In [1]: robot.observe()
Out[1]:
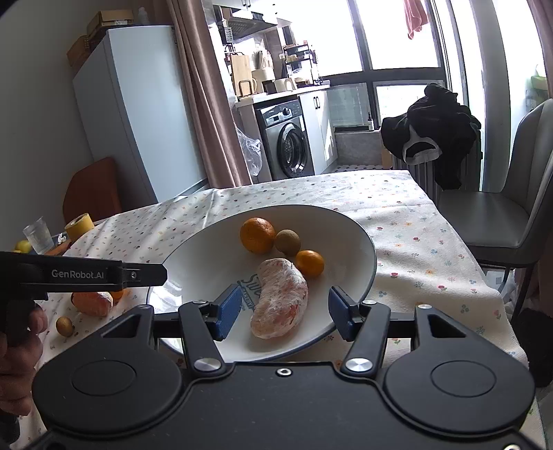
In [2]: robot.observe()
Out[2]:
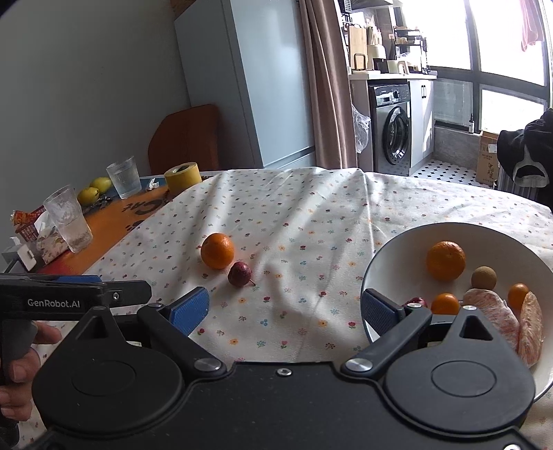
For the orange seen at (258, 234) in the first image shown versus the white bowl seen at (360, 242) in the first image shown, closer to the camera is the white bowl.
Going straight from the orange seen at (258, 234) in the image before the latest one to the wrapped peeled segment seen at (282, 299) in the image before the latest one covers 3.6 inches.
